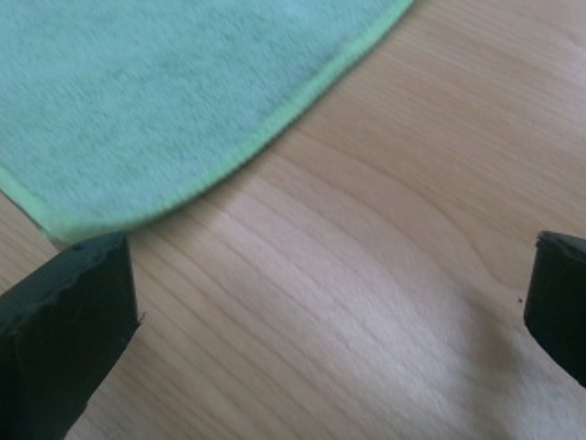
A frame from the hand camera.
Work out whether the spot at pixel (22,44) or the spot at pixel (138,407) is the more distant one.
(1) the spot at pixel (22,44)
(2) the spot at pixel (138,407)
1
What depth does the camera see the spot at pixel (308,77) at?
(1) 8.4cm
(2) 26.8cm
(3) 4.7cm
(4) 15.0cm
4
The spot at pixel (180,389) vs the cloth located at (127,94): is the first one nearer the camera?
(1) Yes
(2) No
1
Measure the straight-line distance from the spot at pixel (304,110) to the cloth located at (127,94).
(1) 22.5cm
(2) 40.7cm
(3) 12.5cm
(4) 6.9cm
4
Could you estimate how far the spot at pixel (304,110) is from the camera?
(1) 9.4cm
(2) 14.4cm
2
